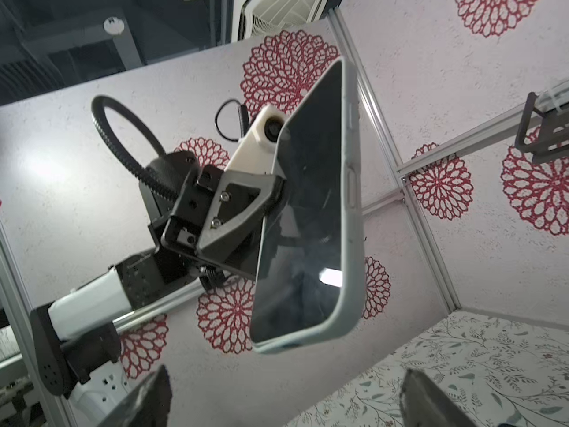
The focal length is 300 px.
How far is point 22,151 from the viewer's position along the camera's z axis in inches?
28.08

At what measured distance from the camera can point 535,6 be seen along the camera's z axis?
0.50 meters

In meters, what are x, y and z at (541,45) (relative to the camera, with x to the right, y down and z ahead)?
(0.443, -0.270, 0.506)

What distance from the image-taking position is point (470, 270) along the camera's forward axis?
815mm

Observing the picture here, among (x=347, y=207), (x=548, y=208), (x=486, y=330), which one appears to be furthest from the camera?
(x=486, y=330)

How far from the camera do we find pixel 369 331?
85.2cm

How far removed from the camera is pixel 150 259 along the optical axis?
0.32 metres

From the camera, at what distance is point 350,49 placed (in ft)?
3.08

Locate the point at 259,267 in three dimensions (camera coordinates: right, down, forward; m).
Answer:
(-0.014, 0.028, 0.164)

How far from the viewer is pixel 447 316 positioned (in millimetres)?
913

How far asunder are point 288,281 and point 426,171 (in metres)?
0.83

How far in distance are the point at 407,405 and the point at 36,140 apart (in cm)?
92.4

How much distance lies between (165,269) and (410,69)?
0.76m

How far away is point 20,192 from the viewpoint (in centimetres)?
69.8

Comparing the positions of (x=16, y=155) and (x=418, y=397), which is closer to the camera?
(x=418, y=397)

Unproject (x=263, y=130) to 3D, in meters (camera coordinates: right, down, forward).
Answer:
(-0.018, -0.068, 0.261)

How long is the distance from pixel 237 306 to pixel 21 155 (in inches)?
24.42

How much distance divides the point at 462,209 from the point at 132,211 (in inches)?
33.68

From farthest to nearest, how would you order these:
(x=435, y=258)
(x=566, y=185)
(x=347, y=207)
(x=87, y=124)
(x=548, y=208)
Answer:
(x=435, y=258) → (x=87, y=124) → (x=548, y=208) → (x=566, y=185) → (x=347, y=207)

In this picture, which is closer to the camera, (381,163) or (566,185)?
(566,185)

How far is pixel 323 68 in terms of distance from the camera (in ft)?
3.08

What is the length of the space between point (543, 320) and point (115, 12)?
312.1 cm

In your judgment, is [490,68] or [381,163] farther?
[381,163]
